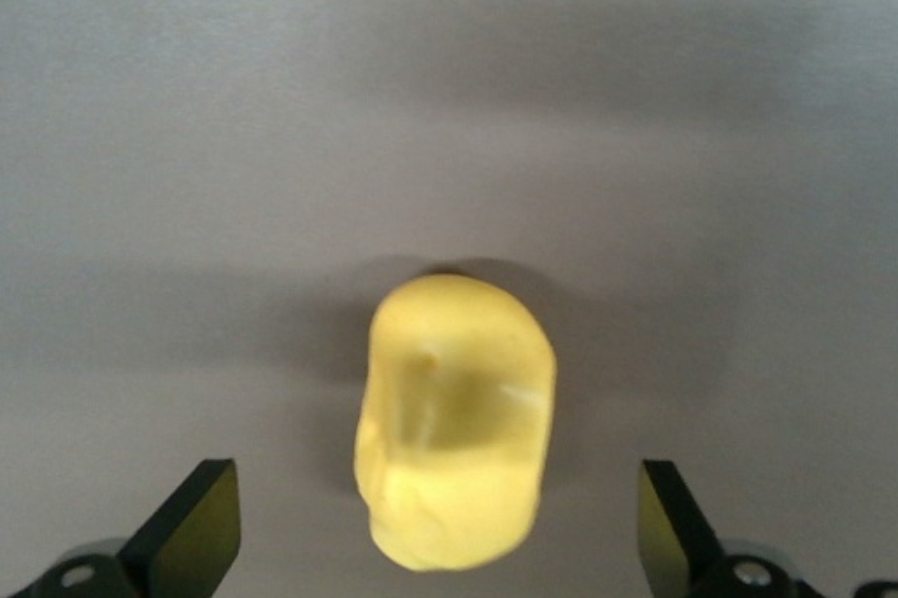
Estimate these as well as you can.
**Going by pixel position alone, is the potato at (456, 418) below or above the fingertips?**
above

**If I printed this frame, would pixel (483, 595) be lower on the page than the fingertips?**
yes

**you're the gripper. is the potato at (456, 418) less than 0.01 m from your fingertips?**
no

